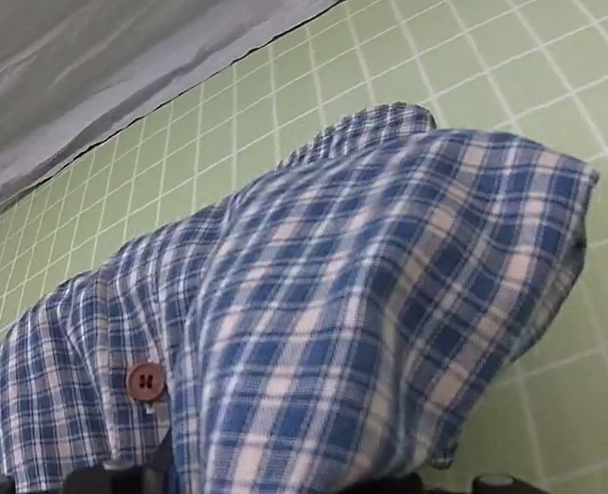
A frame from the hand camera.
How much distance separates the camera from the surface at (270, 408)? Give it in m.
0.081 m.

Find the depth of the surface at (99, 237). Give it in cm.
50.0 cm.

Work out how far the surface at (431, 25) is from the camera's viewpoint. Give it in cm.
39.3 cm.

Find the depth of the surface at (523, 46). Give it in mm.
335 mm.

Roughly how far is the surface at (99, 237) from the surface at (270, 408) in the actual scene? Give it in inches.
17.9 in.

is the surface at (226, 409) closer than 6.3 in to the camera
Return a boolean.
True

